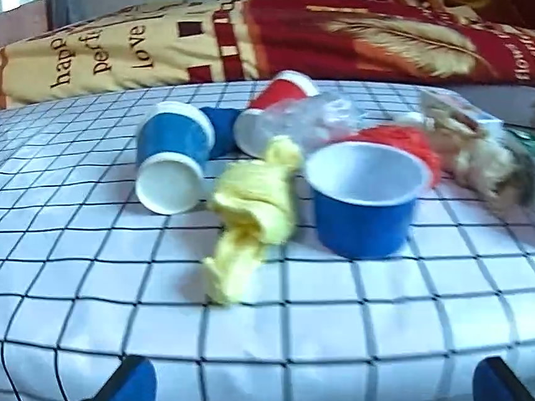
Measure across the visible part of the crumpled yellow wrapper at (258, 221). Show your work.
Actual size ≈ 4.8 cm
Endpoints: (220, 217), (295, 225)
Apparent size = sqrt((295 - 220)^2 + (225 - 217)^2) = 75 px
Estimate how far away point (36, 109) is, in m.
0.518
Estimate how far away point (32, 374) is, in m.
0.177
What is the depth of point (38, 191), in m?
0.309
